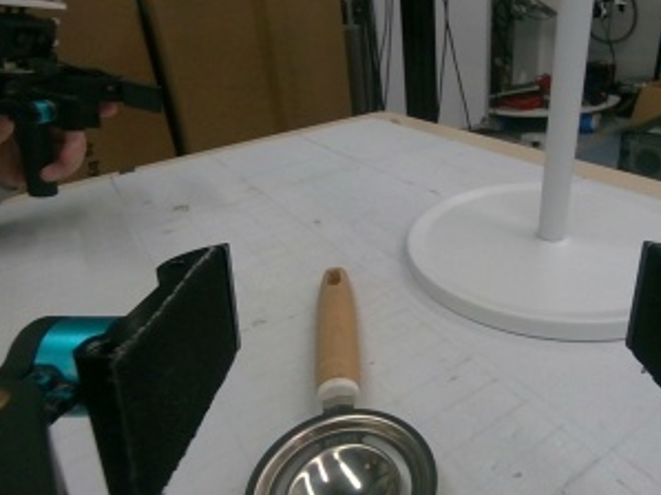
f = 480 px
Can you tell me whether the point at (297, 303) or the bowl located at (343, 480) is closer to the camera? The bowl located at (343, 480) is in front.
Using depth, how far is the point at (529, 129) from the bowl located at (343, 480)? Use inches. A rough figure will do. Around 113 inches, point to point.
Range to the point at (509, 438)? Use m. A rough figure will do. 0.20 meters.
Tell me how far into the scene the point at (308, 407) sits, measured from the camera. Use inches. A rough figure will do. Its depth is about 9 inches.
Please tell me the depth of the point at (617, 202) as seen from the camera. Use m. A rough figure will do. It's 0.34 meters away.
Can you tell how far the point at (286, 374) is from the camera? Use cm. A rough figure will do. Close to 26 centimeters.
